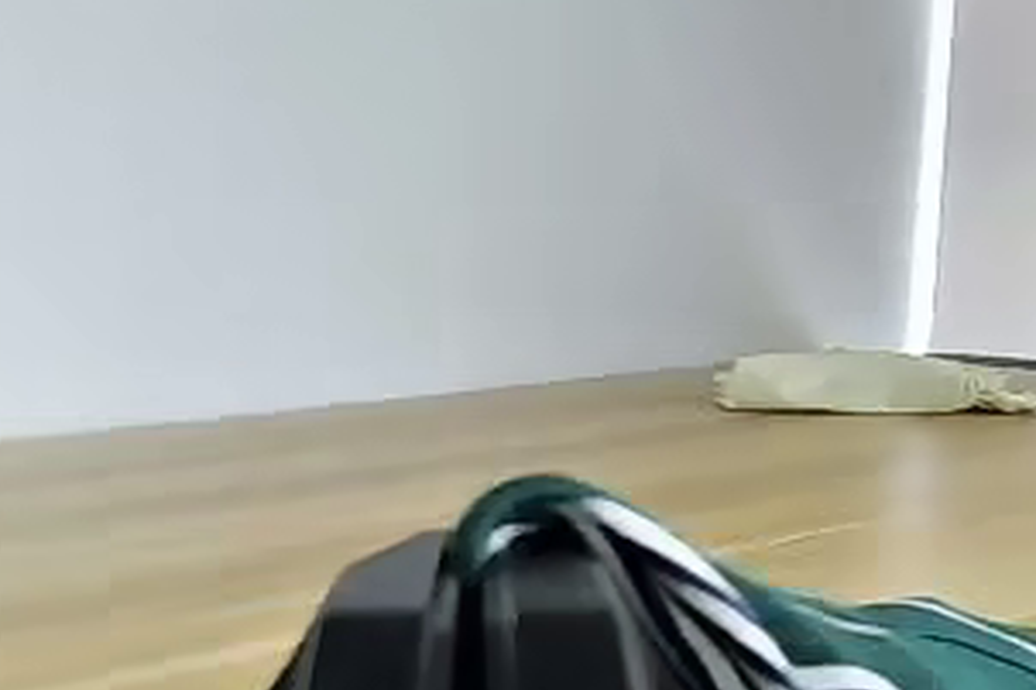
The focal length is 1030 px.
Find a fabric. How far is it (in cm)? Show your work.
Pixel: (749, 386)
Opposite edges: (715, 381), (1010, 381)
Apparent size = 1010 − 715 = 295 px
Actual size ≈ 22.1 cm
Distance = focal length × actual size / apparent size = 1030 × 22.1 / 295 = 77.2 cm
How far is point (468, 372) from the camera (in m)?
0.84
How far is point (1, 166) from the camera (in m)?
0.65
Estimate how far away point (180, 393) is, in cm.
73.0
